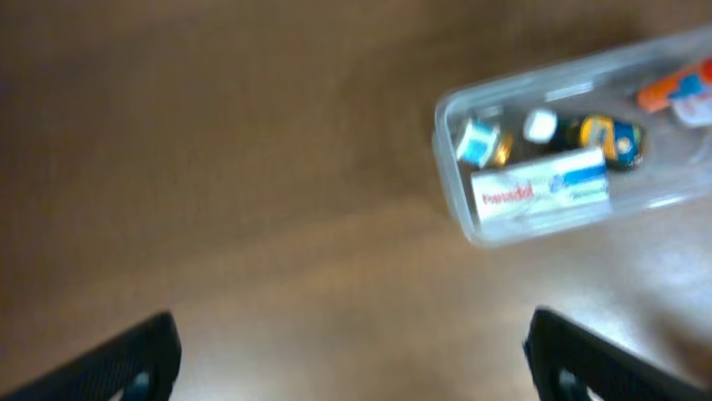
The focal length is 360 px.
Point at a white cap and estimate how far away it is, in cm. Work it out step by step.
Position in the image: (540, 123)
Edge pixels: (540, 108), (540, 143)
Size in pixels = 143 - 108 = 35 px
Physical size ≈ 3.5 cm
Depth = focal length · physical size / size in pixels = 360 · 3.5 / 35 = 36.0 cm
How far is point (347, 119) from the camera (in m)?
0.41
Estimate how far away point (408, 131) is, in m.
0.40
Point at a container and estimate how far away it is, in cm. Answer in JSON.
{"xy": [590, 85], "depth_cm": 39.6}
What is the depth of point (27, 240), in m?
0.42
